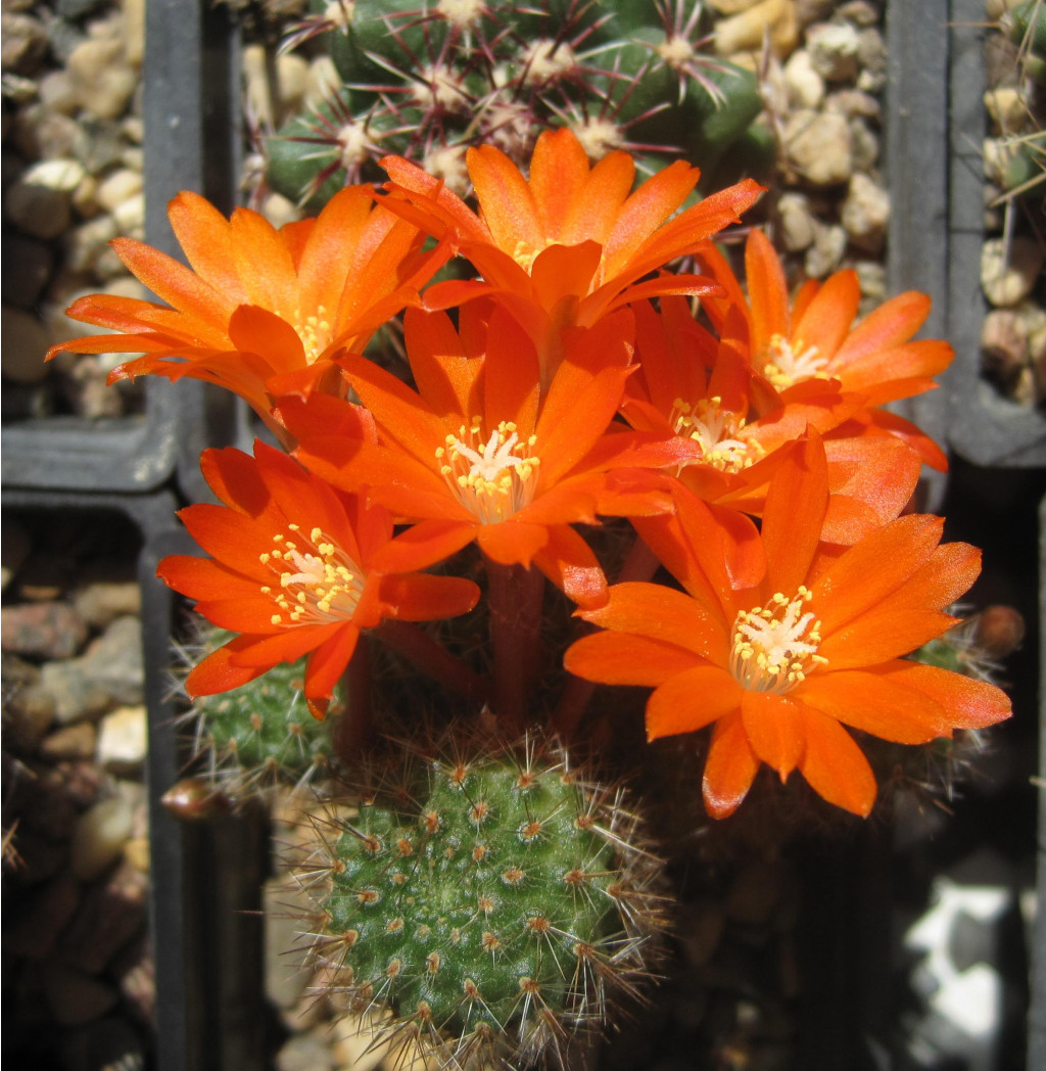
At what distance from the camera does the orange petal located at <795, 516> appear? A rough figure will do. 4 in
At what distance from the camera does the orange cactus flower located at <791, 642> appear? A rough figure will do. 4 in
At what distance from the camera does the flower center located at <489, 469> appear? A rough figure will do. 4 in
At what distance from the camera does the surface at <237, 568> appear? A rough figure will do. 4 in
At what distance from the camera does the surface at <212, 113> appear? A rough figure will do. 6 in
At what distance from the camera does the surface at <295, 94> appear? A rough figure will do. 6 in
